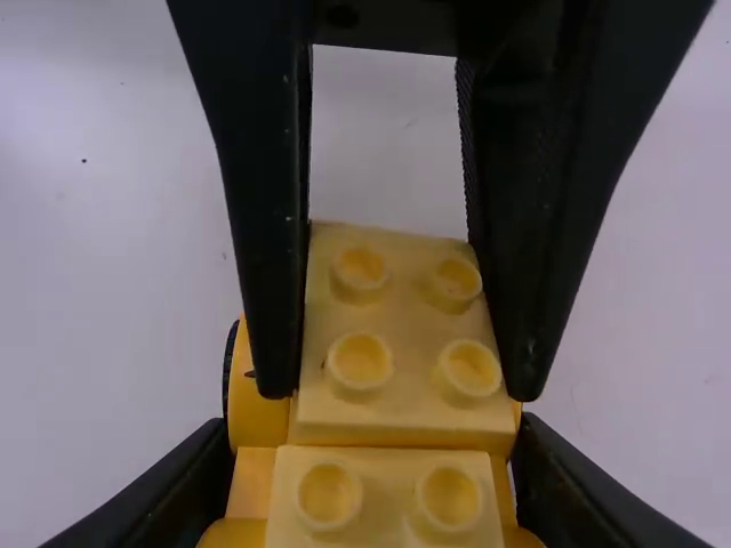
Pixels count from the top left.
- How far would I have to move to get from pixel [466, 105] to the studded block at [400, 394] in a straight line? I need it in cm. Digits only.
= 6.3
- what depth is the studded block at [400, 394] at
I need it in cm. Digits only.
= 6.5
- Which object lies further away from the lens, pixel [75, 380] or pixel [326, 180]?
= pixel [326, 180]
- Estimate how far from the lens pixel [466, 105] is. I need it in cm. Digits only.
= 9.4
- the depth at pixel [581, 416]? I need it in cm. Digits only.
= 11.6
- Which has the larger distance to the camera, pixel [117, 430] or pixel [635, 394]?
= pixel [635, 394]
- Taking 8.3 cm as the threshold, is pixel [537, 140] beyond it from the camera?
= No.
